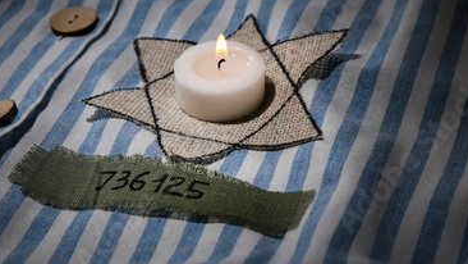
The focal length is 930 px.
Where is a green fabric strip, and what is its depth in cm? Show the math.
Location: (155, 190)
Opposite edges: (14, 169), (303, 210)
Size in pixels = √((303 - 14)² + (210 - 169)²) = 292 px
Physical size ≈ 11.5 cm
Distance = focal length · physical size / size in pixels = 930 · 11.5 / 292 = 36.6 cm
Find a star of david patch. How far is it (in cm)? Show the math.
Location: (225, 135)
Opposite edges: (82, 101), (343, 37)
Size in pixels = √((343 - 82)² + (101 - 37)²) = 269 px
Physical size ≈ 11.6 cm
Distance = focal length · physical size / size in pixels = 930 · 11.6 / 269 = 40.1 cm
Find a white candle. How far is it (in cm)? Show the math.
Location: (219, 81)
Opposite edges: (175, 83), (264, 78)
Size in pixels = √((264 - 175)² + (83 - 78)²) = 89 px
Physical size ≈ 3.7 cm
Distance = focal length · physical size / size in pixels = 930 · 3.7 / 89 = 38.7 cm
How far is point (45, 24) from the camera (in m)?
0.47
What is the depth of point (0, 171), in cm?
38.7
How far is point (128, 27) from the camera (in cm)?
46.2
